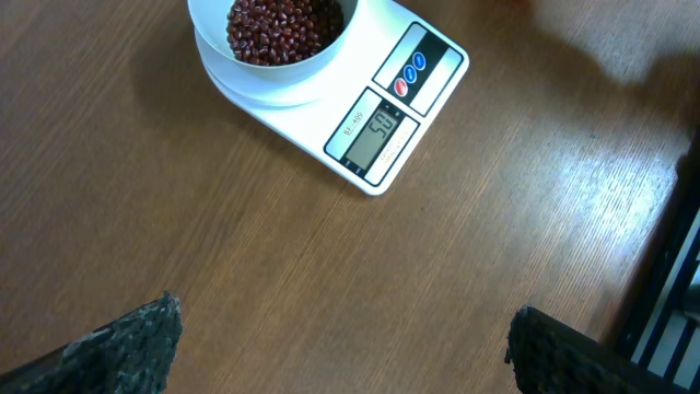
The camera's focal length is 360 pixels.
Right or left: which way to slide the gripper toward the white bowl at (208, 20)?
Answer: Relative to the gripper, the white bowl at (208, 20) is on the left.
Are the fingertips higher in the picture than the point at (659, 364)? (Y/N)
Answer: Y.
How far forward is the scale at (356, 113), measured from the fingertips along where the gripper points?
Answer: Projected onto the approach axis, the distance from the fingertips to the scale at (356, 113) comes to 8.9 inches.
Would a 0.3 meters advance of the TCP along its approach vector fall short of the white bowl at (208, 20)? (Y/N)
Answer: N
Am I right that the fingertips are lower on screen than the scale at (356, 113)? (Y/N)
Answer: Y.
